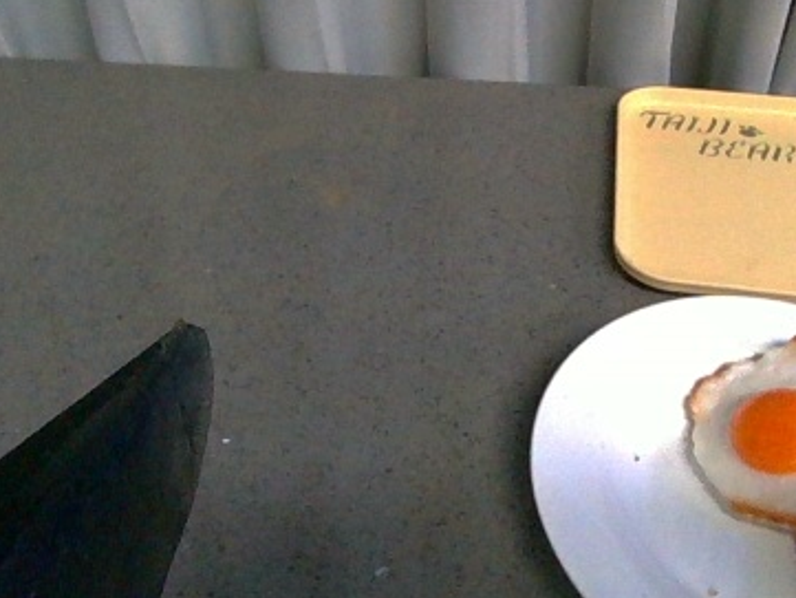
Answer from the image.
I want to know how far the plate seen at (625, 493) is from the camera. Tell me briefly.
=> The depth at the plate seen at (625, 493) is 366 millimetres.
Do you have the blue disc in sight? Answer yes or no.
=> No.
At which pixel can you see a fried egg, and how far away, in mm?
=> (794, 431), 358 millimetres
